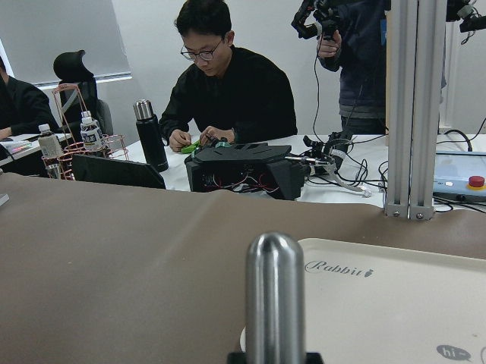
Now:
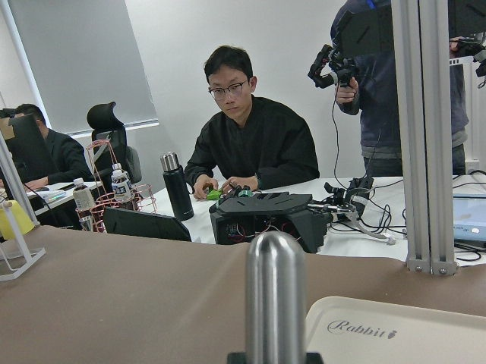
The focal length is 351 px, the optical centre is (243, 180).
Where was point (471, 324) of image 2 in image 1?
[445, 264]
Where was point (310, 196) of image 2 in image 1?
[289, 147]
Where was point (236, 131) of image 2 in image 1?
[214, 82]
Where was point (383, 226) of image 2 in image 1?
[359, 180]
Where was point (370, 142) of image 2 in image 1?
[349, 101]
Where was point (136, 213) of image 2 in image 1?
[107, 160]
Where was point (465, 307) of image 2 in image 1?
[441, 248]
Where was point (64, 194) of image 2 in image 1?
[29, 145]
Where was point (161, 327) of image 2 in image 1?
[133, 269]
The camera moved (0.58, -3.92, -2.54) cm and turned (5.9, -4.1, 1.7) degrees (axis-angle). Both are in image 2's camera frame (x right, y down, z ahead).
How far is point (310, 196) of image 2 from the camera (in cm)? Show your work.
Match in image 1: (289, 147)
Lens distortion: small
Corrected for the turn = (289, 147) rotated by (-5.9, 4.1, -1.7) degrees = (314, 181)
Disparity in y = 181 - 196 = -15 px
Pixels from centre = 181 - 180 = 1 px
Depth = (focal length · move down - pixels from centre · move ahead) / disparity = (351 · (-3.92) - 1 · (-2.54)) / (-15) = (-1375.92 - (-2.54)) / (-15) = -1373.38 / (-15) = 91.6 cm
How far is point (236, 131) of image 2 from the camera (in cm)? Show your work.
Match in image 1: (214, 82)
Lens distortion: small
Corrected for the turn = (214, 82) rotated by (-5.9, 4.1, -1.7) degrees = (237, 121)
Disparity in y = 121 - 131 = -10 px
Pixels from centre = 121 - 180 = -59 px
Depth = (focal length · move down - pixels from centre · move ahead) / disparity = (351 · (-3.92) - (-59) · (-2.54)) / (-10) = (-1375.92 - 149.86) / (-10) = -1525.78 / (-10) = 152.6 cm
